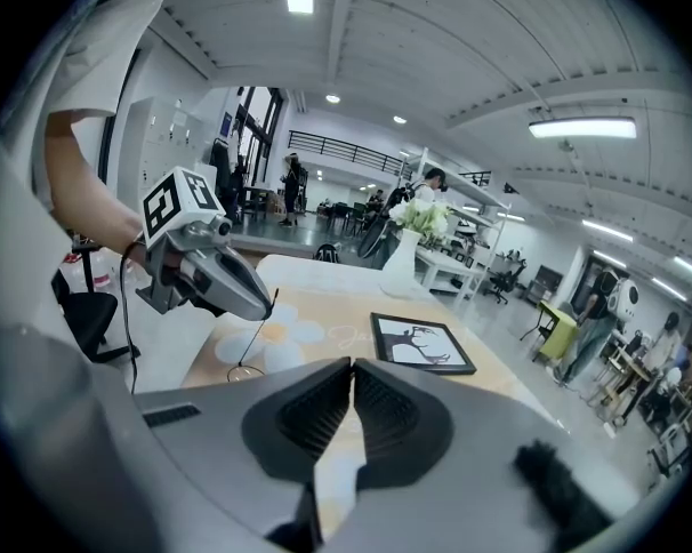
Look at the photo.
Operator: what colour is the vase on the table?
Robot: the vase is white.
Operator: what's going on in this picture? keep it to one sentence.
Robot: a gripper camera looks over a table with a framed picture and a vase of flowers, while another hand-held gripper reaches in from the left and people move around a big open room behind.
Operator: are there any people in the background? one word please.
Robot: yes
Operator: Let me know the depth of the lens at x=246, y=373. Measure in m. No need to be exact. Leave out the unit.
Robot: 0.20
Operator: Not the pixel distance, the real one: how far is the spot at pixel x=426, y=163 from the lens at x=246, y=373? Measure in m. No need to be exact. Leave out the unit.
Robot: 2.57
